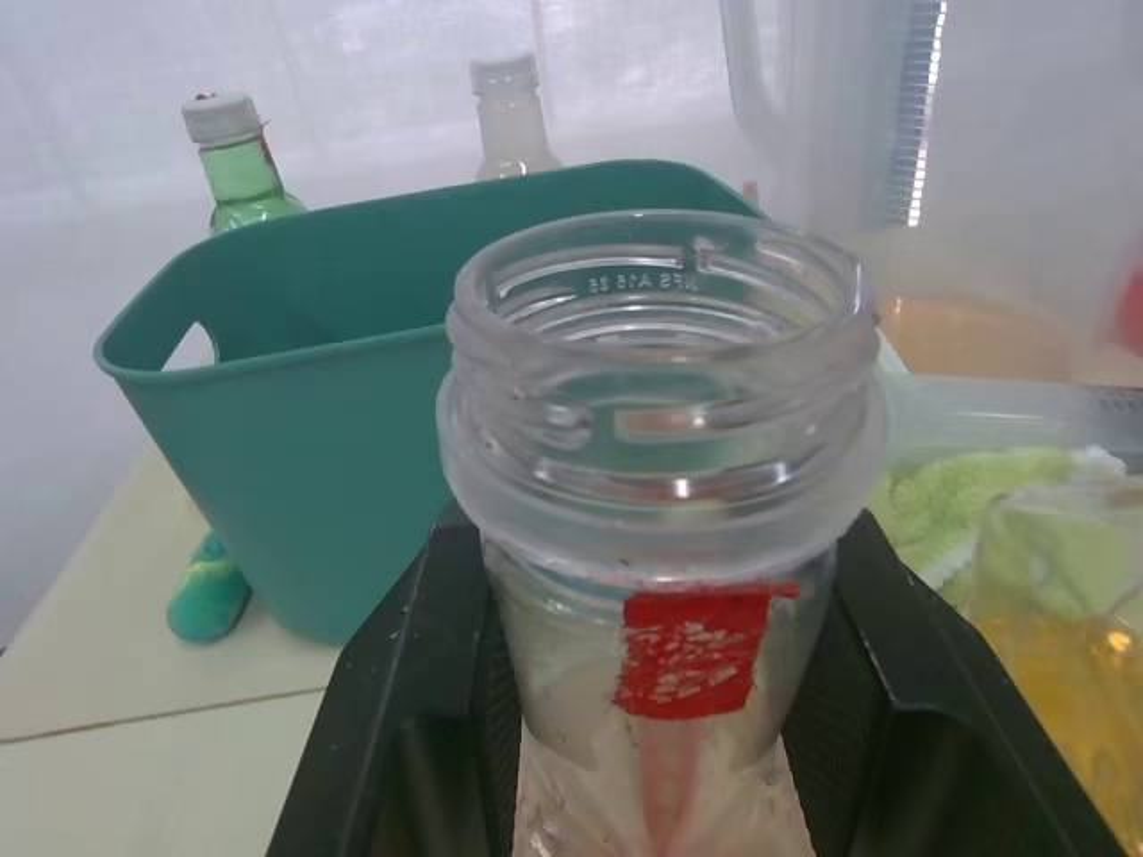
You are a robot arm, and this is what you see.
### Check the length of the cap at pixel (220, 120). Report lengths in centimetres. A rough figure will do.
4 centimetres

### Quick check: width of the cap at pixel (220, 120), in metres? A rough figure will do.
0.03 metres

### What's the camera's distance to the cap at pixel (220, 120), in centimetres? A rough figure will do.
40 centimetres

